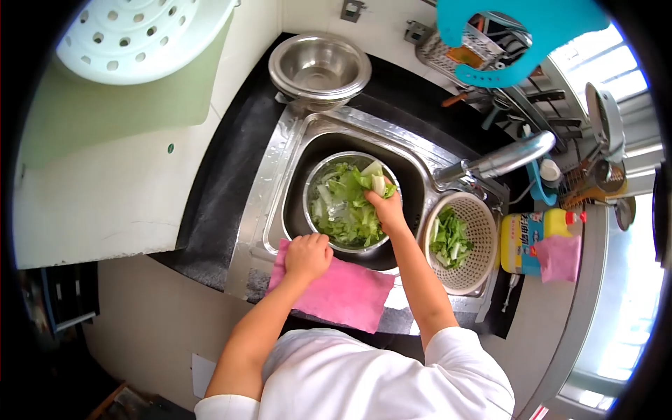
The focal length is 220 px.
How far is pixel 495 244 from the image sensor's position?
1.893 feet

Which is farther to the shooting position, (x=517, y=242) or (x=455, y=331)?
(x=517, y=242)

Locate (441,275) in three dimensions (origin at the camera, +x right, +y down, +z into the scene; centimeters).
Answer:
(32.3, 20.2, 62.8)

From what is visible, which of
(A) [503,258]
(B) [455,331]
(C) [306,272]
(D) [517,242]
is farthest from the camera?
(A) [503,258]

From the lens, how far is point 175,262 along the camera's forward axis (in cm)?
39.5

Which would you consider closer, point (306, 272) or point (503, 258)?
point (306, 272)

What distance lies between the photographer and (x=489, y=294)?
57.0 centimetres

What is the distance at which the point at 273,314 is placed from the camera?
1.039 feet

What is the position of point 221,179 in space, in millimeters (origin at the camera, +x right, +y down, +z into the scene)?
(-279, -78, 438)

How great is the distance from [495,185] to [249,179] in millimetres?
777

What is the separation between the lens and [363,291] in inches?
18.91

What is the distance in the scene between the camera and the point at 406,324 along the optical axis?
50.0 cm

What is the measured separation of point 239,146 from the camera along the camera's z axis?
44.8 cm

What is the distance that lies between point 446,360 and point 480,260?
51.9 centimetres

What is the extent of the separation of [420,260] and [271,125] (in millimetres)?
471

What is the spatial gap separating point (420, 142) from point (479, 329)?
65.5 cm

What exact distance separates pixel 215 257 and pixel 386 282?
407 mm

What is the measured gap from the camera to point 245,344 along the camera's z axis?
0.802ft

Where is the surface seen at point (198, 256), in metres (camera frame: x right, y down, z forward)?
(-0.330, 0.099, 0.411)

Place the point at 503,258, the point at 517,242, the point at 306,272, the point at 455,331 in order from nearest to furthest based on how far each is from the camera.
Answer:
the point at 455,331 < the point at 306,272 < the point at 517,242 < the point at 503,258

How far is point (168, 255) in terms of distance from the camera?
0.386 meters

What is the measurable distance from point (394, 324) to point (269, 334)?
331 millimetres

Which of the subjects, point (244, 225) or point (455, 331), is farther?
point (244, 225)
